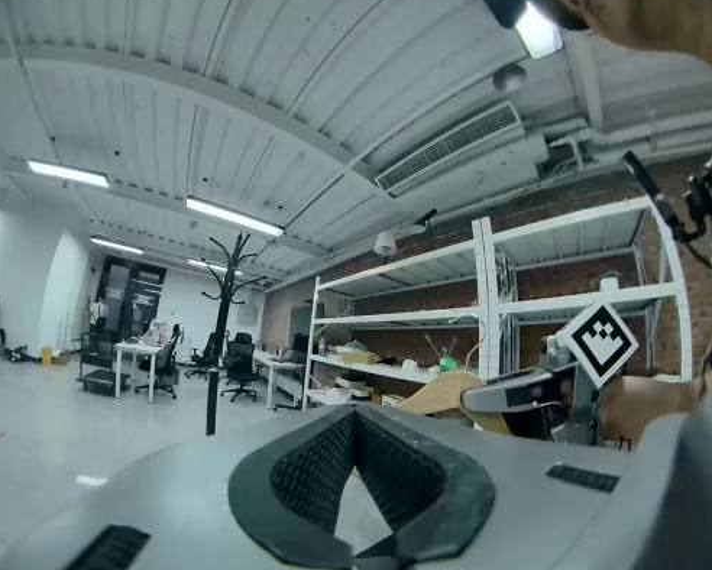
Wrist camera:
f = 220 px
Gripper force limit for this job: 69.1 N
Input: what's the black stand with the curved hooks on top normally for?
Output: Hanging coats and hats
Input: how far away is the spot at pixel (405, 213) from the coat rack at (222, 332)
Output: roughly 2.47 metres
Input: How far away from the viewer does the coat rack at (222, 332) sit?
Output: roughly 1.01 metres
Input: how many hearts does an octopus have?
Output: An octopus has three hearts.
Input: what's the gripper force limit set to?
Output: The gripper force limit is set to 69.1 N.
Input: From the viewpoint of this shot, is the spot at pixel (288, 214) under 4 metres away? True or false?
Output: true
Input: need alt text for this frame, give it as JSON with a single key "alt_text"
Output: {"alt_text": "Wide-angle view from a gripper of an office workshop with white metal shelves, a brick wall, desks and ceiling strip lights"}
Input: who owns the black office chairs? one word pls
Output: Unknown
